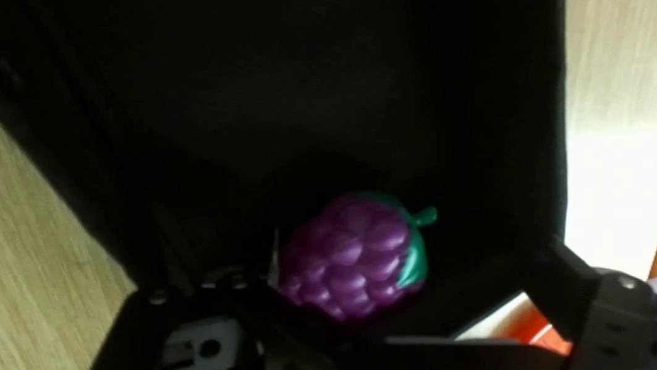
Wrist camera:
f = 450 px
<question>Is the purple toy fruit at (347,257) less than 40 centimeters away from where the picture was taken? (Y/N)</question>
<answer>Y.</answer>
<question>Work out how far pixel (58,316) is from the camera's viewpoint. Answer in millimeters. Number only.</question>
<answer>174</answer>
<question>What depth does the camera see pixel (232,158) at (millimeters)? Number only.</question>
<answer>175</answer>
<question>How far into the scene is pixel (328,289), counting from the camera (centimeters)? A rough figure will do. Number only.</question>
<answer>17</answer>
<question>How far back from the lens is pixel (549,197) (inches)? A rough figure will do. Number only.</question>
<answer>7</answer>
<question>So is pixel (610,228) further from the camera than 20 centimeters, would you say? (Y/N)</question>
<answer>Y.</answer>
